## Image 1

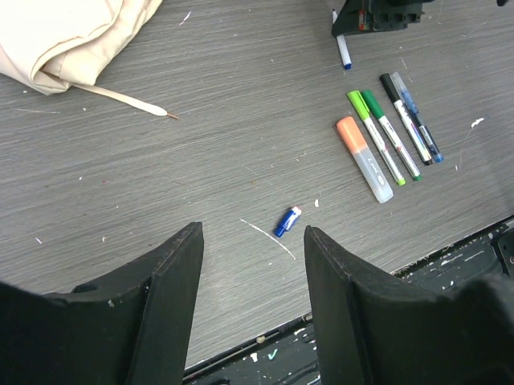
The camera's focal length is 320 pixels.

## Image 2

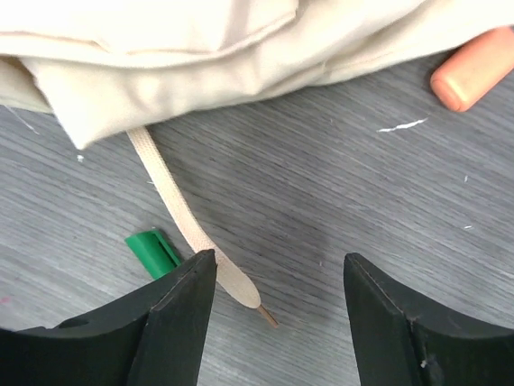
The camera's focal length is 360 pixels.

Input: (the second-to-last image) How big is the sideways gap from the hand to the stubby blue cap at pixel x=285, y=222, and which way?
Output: 3.4 cm right or so.
